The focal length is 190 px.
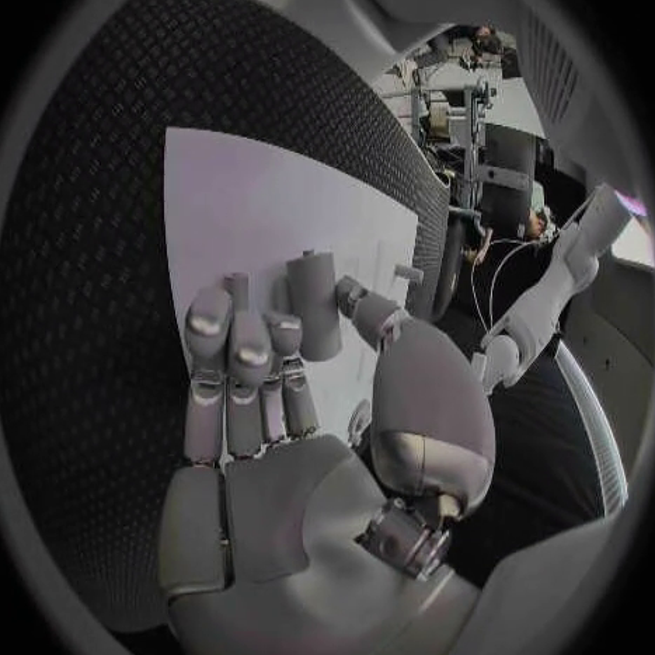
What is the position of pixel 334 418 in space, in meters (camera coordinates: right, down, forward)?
(0.011, 0.112, 0.275)

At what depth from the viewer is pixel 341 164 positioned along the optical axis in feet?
0.501

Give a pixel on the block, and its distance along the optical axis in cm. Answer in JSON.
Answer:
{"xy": [314, 305], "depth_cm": 13.2}

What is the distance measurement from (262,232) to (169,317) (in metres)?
0.076

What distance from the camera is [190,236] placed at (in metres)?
0.085

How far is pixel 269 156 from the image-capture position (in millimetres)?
104

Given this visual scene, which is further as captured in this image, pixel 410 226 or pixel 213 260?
pixel 410 226

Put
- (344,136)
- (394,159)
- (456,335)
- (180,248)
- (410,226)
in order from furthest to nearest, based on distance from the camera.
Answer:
(456,335) → (410,226) → (394,159) → (344,136) → (180,248)

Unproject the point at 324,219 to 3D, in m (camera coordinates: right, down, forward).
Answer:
(-0.002, -0.077, 0.156)

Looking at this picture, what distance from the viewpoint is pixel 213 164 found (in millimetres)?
81

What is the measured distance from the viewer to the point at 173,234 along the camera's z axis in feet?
0.253

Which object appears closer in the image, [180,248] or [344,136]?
[180,248]

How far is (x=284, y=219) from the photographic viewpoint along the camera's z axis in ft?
0.420

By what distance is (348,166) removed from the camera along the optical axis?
16.0 cm

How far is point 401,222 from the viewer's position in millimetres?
271

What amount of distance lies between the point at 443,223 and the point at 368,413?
1.805 feet

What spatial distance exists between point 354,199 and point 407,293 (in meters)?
0.251

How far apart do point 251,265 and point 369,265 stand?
0.502ft
